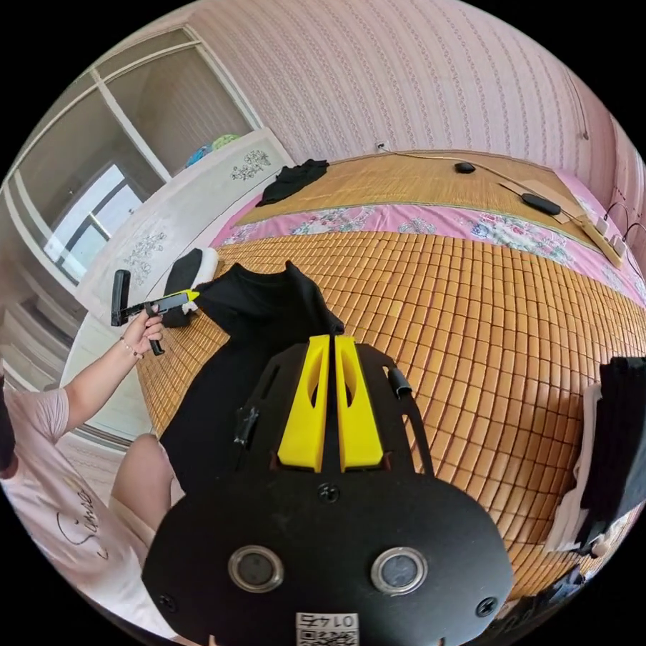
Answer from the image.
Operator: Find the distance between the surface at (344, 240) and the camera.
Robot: Approx. 49.8 cm
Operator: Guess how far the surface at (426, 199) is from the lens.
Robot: Approx. 48.5 cm
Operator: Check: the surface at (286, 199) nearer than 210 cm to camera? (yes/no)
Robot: Yes
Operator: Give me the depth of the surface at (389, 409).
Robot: Approx. 6.9 cm
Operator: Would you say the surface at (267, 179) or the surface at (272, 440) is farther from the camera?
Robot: The surface at (267, 179)
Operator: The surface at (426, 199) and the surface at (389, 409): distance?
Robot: Approx. 64.1 cm
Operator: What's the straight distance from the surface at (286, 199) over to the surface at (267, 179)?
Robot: Approx. 49.2 cm
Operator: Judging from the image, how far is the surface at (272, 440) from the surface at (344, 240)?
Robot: Approx. 51.2 cm
